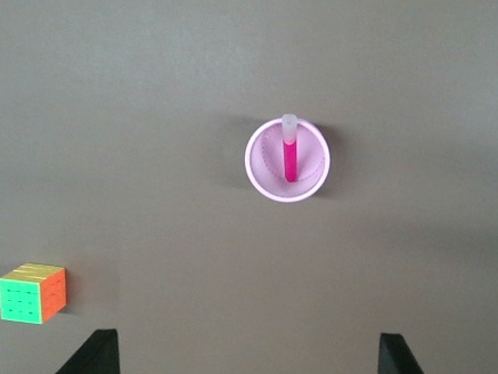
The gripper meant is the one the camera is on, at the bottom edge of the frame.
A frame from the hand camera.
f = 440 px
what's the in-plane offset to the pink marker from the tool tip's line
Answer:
2.3 cm right, then 10.6 cm up.
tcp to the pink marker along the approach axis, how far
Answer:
29.2 cm.
